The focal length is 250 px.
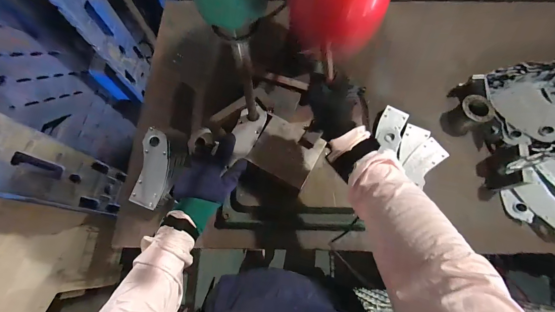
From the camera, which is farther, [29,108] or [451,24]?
[451,24]

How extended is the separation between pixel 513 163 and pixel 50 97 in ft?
3.979

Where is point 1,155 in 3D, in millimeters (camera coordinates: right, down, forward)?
(-542, -2, 497)

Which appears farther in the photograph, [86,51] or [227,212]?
[86,51]

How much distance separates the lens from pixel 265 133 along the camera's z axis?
526 mm

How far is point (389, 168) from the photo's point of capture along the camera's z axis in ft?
1.094

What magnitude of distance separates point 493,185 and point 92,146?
121.0 cm

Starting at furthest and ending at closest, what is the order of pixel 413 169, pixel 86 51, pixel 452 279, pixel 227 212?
pixel 86 51 > pixel 413 169 > pixel 227 212 > pixel 452 279

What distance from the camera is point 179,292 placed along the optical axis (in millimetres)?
391

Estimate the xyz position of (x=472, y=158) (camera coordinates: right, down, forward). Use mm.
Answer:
(515, 7, 670)

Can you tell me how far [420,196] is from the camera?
309 mm

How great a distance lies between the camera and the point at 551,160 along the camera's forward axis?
59.2cm

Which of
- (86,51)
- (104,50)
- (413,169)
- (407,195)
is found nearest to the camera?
(407,195)

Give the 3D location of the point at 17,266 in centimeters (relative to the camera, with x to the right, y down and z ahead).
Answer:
(-70.8, 30.2, 68.9)

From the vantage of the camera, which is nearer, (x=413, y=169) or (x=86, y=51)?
(x=413, y=169)

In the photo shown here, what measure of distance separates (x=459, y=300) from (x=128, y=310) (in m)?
0.369

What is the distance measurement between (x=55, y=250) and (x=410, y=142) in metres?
1.103

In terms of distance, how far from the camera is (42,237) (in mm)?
758

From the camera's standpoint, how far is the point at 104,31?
28.62 inches

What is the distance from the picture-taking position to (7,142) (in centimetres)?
49.7

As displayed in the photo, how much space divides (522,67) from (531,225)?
419 millimetres

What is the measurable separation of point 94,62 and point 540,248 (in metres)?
1.347

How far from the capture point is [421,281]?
279 mm
